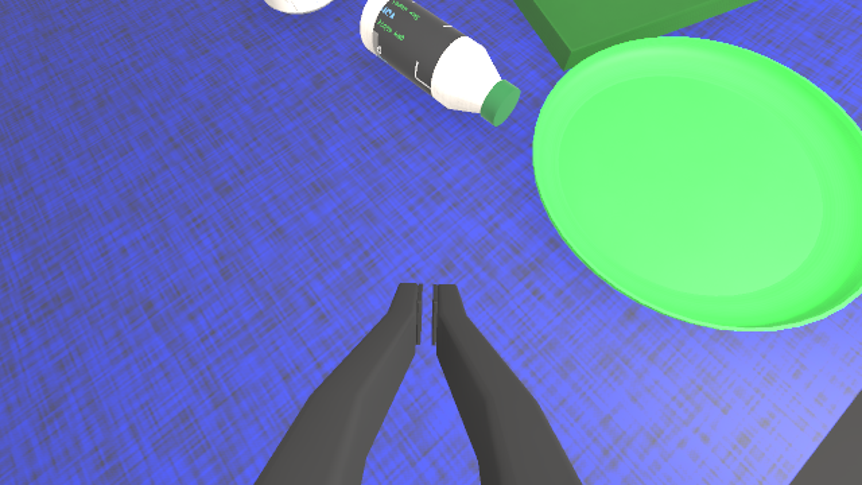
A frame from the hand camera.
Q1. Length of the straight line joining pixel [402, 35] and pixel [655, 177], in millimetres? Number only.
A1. 216

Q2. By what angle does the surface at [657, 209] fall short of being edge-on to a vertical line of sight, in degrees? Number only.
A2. 90

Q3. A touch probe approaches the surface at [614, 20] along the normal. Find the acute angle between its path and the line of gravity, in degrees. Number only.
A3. 0

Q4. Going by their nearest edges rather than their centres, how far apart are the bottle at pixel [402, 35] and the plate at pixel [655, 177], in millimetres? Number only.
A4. 19

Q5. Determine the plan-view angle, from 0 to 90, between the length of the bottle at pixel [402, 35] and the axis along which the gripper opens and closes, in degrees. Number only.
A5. 42

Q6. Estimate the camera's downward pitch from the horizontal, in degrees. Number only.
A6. 71

